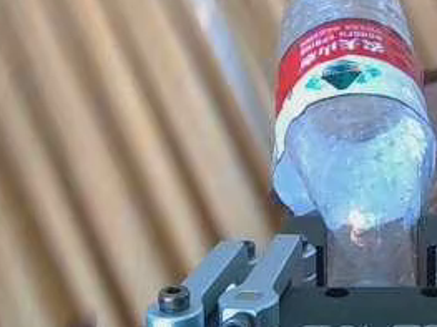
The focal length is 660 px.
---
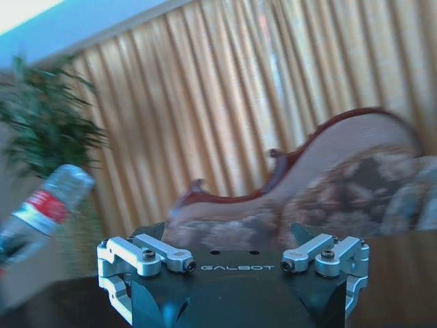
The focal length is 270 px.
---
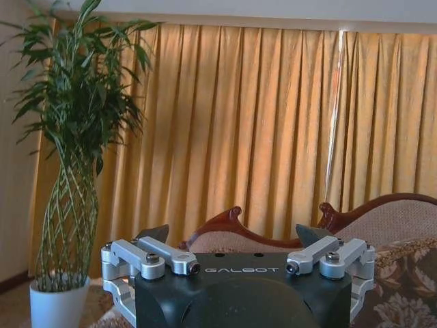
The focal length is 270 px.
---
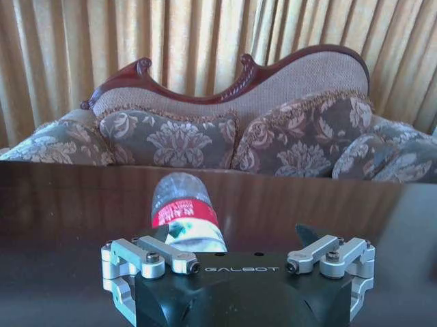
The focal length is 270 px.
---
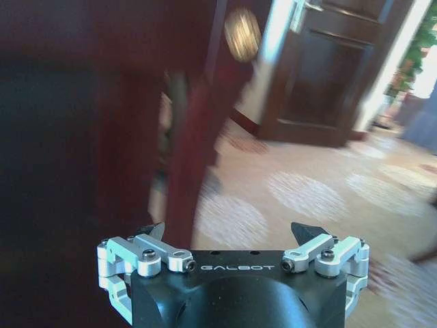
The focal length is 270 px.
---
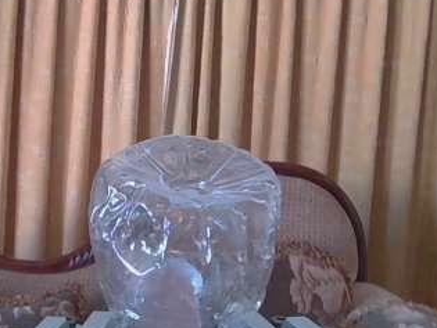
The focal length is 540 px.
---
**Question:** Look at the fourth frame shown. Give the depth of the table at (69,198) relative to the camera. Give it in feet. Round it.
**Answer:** 1 ft

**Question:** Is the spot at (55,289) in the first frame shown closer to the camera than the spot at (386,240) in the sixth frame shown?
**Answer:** yes

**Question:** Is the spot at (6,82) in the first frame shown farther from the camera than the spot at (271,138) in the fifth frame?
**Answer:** no

